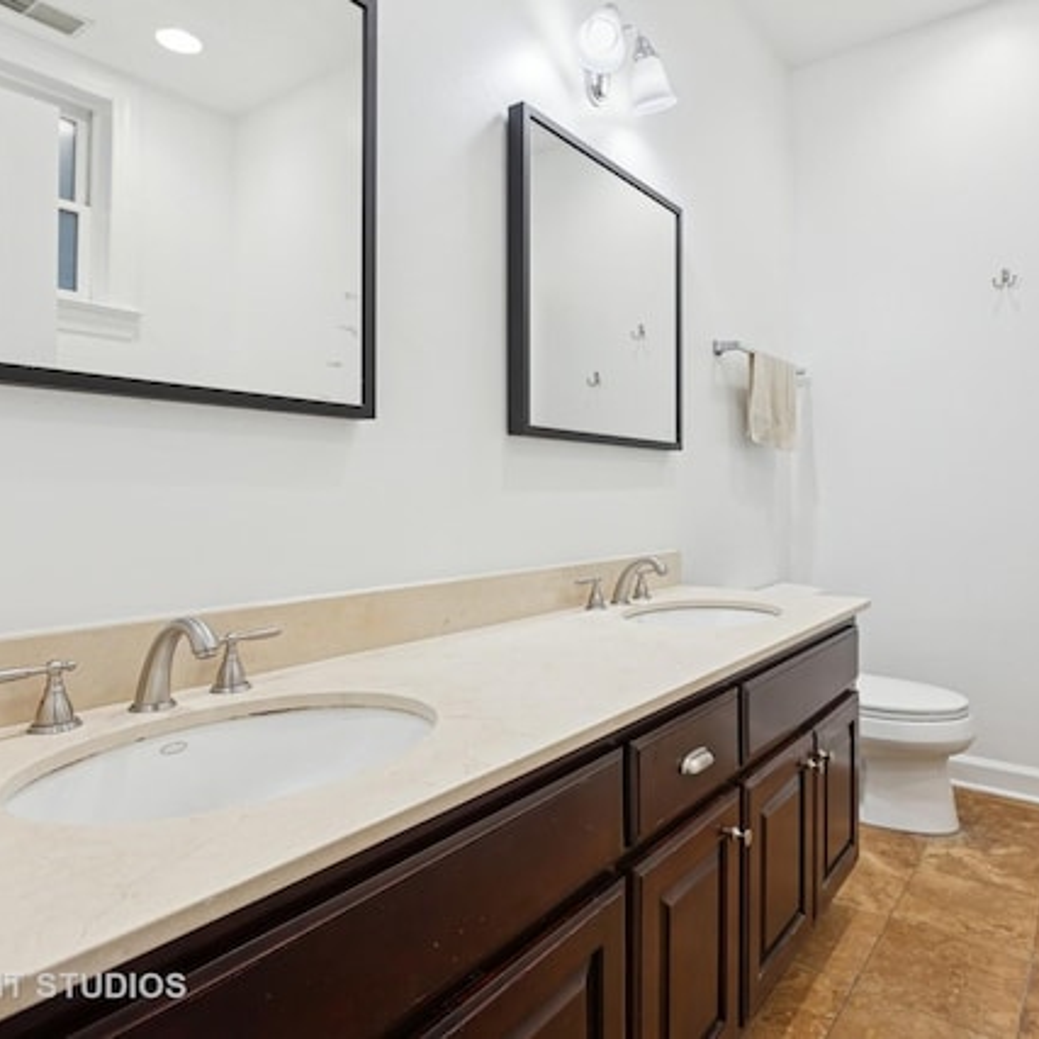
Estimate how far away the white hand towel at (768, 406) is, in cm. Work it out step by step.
Edge pixels: (772, 354), (770, 448)
Actual span ≈ 31.0 cm
Span in pixels = √((772 - 770)² + (448 - 354)²) = 94 px
Focal length ≈ 730 px
Depth = focal length × actual span / span in pixels = 730 × 31.0 / 94 = 240.7 cm
